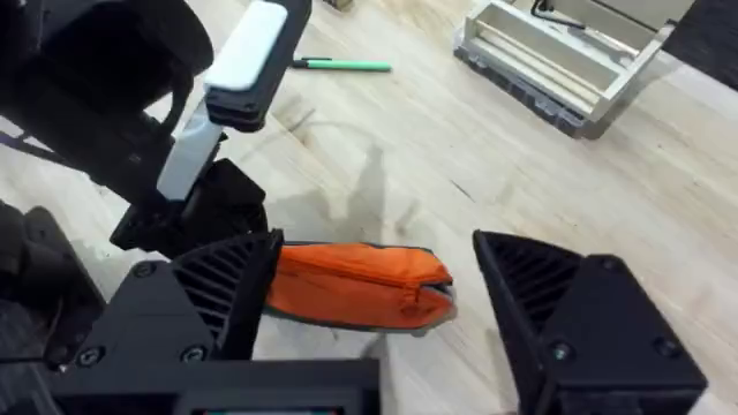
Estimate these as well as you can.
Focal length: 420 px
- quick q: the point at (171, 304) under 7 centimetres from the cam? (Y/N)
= N
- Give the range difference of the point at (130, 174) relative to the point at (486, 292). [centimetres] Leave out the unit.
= -16.4
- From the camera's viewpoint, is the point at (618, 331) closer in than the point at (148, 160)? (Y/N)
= Y
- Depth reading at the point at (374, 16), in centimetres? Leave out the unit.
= 60.5
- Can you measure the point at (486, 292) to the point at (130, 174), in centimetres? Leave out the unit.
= 33.6
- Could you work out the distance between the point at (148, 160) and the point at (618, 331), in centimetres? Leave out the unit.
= 26.9
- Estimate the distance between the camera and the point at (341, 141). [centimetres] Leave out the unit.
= 52.7
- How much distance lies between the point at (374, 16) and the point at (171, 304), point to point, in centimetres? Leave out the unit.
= 56.7
